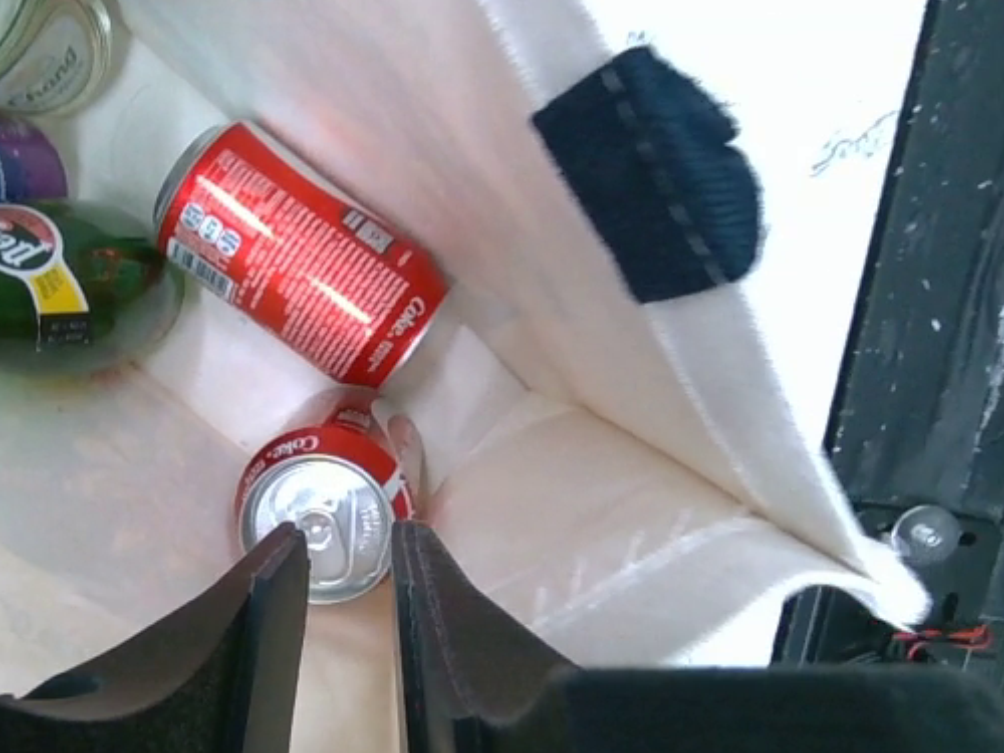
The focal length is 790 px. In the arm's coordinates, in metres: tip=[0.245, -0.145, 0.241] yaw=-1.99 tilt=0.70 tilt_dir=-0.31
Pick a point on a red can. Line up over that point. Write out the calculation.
Red can: pixel (342, 476)
Where the gripper would land: (413, 396)
Offset right in the picture ≈ -0.018 m
Offset up in the picture ≈ -0.014 m
Picture right, in the arm's axes = (cos(yaw), sin(yaw)) = (cos(-1.99), sin(-1.99)) = (-0.407, -0.913)
Picture up, in the arm's axes = (-sin(yaw), cos(yaw)) = (0.913, -0.407)
Move = offset right × picture right + offset up × picture up = -0.018 × (-0.407, -0.913) + (-0.014) × (0.913, -0.407) = (-0.005, 0.022) m
New position = tip + move = (0.245, -0.145) + (-0.005, 0.022) = (0.240, -0.123) m
Length of the move = √((-0.005)² + 0.022²) = 0.023 m
Already lined up (within 0.02 m)? 0.023 ≥ 0.02, so no
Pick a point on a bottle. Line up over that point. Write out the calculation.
Bottle: pixel (51, 286)
Where the gripper would land: (413, 396)
Offset right in the picture ≈ -0.111 m
Offset up in the picture ≈ 0.049 m
Picture right, in the arm's axes = (cos(yaw), sin(yaw)) = (cos(-1.99), sin(-1.99)) = (-0.407, -0.913)
Picture up, in the arm's axes = (-sin(yaw), cos(yaw)) = (0.913, -0.407)
Move = offset right × picture right + offset up × picture up = -0.111 × (-0.407, -0.913) + 0.049 × (0.913, -0.407) = (0.090, 0.081) m
New position = tip + move = (0.245, -0.145) + (0.090, 0.081) = (0.335, -0.064) m
Length of the move = √(0.090² + 0.081²) = 0.121 m
Already lined up (within 0.02 m)? 0.121 ≥ 0.02, so no
